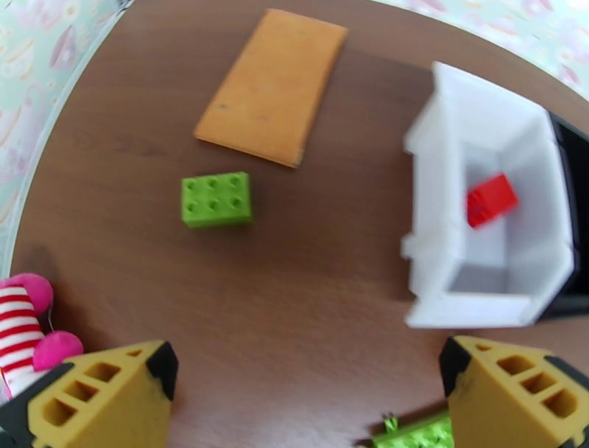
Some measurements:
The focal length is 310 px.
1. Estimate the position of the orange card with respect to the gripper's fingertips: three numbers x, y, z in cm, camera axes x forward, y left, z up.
15.5, 2.7, 15.5
